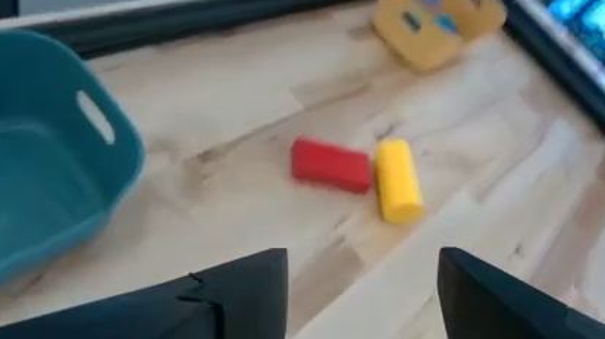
The lateral correction needed for the yellow cylinder located at 398,184 is to the right.
Measured from the fingertips, the red block located at 334,166 is 24 centimetres away.
The along-axis distance from the fingertips to the yellow cylinder located at 398,184 works out to 24 centimetres.
